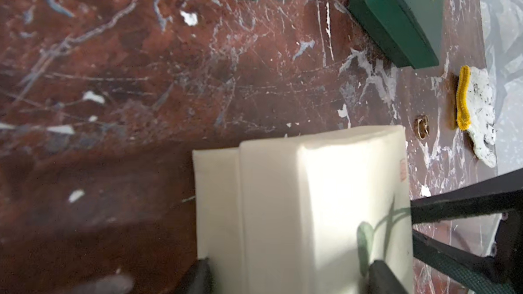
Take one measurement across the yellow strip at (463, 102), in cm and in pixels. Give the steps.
Physical size: about 7.7 cm
Opposite edges: (462, 66), (464, 129)
Size in pixels = sqrt((464 - 462)^2 + (129 - 66)^2) = 63 px
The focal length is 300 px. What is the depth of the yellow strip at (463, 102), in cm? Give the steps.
Depth = focal length * physical size / size in pixels = 300 * 7.7 / 63 = 36.7 cm
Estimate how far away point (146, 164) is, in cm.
9.6
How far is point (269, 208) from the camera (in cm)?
7.6
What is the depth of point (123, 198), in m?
0.090
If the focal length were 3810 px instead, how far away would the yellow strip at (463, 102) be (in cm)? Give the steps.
Depth = focal length * physical size / size in pixels = 3810 * 7.7 / 63 = 465.7 cm
